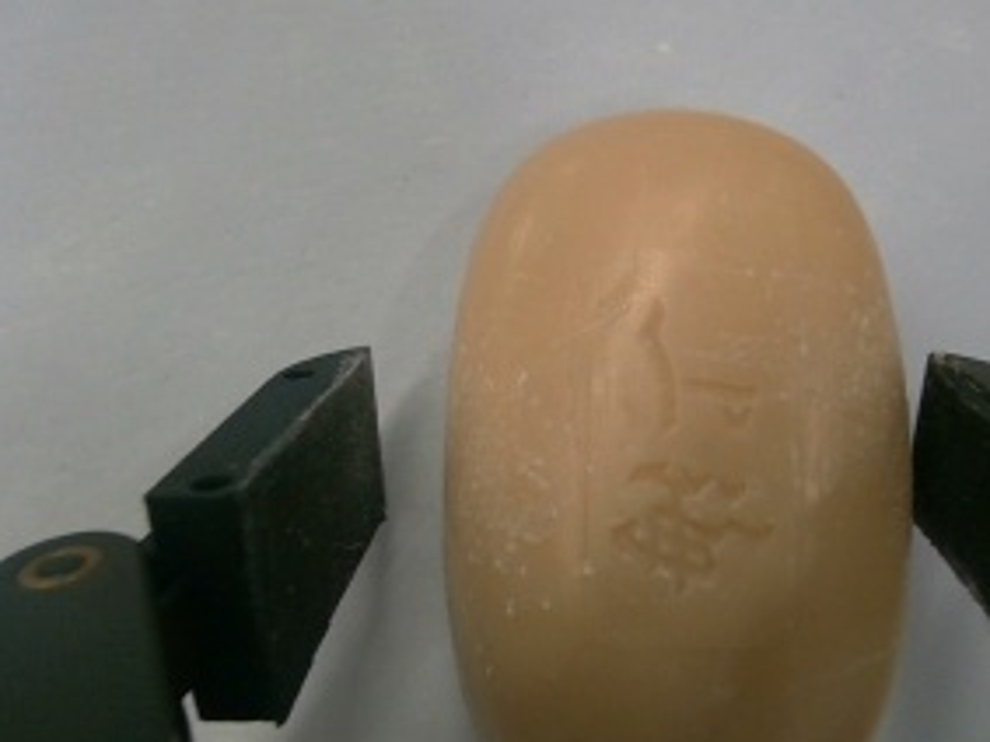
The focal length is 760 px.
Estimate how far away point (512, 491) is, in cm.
8.8
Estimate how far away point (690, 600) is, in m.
0.084
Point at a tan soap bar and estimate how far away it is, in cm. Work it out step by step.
Location: (680, 470)
Endpoints: (446, 474), (907, 474)
Size in pixels = 907 - 446 = 461 px
Real size ≈ 5.1 cm
Distance from the camera = focal length × real size / size in pixels = 760 × 5.1 / 461 = 8.4 cm
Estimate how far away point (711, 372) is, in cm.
8.7
